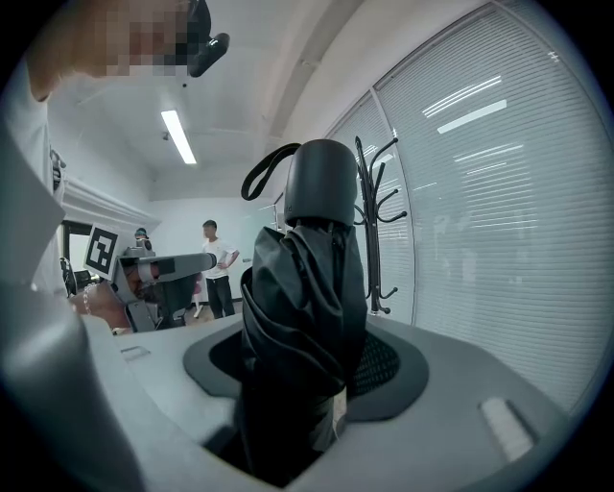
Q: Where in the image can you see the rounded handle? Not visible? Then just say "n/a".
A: [322, 183]
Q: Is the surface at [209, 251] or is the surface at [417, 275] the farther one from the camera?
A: surface at [209, 251]
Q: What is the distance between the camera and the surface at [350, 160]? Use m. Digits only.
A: 0.09
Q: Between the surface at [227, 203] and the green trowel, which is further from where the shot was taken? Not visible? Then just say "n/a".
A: n/a
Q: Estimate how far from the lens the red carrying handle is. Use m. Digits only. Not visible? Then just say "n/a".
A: n/a
